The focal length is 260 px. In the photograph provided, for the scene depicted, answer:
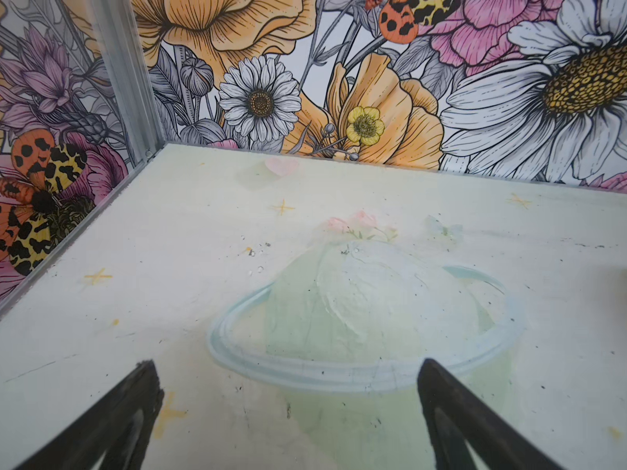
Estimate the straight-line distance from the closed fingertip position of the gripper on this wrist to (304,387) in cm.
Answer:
10.2

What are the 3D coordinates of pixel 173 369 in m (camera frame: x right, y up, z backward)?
(-0.098, -0.088, -0.179)

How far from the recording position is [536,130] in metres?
0.418

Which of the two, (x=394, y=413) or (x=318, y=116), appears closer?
(x=394, y=413)

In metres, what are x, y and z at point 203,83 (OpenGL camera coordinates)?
(-0.170, 0.217, -0.384)

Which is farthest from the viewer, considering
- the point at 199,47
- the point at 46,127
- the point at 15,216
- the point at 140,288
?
the point at 199,47

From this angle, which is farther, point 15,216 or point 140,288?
point 15,216

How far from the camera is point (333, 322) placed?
0.726 feet

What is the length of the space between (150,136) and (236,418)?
421 millimetres

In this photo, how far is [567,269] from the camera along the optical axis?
0.991ft

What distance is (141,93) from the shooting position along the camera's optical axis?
37.5cm

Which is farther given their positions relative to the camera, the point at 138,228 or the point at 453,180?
the point at 453,180

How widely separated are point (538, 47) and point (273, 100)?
1.145 ft

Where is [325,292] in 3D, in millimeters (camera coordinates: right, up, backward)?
(9, -48, -241)

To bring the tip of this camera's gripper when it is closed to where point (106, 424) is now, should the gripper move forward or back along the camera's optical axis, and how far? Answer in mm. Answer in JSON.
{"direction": "back", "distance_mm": 30}

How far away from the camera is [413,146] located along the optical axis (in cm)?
43.9

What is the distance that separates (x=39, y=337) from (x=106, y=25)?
14.03 inches

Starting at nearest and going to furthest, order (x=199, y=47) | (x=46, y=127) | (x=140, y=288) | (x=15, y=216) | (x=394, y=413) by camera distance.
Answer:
(x=394, y=413) < (x=140, y=288) < (x=15, y=216) < (x=46, y=127) < (x=199, y=47)

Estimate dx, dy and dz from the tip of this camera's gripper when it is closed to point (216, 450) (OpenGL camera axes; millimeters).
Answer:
(-48, -70, -58)

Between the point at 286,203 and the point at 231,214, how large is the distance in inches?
2.70

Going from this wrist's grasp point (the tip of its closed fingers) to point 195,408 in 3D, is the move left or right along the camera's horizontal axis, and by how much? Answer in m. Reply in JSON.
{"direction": "left", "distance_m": 0.066}

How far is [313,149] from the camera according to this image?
44.9 centimetres

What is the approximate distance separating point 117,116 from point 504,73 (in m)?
0.546

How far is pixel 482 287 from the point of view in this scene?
26.9cm

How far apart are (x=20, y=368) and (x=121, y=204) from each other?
17.2cm

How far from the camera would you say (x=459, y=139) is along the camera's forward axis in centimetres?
42.9

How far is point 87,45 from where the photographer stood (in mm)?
298
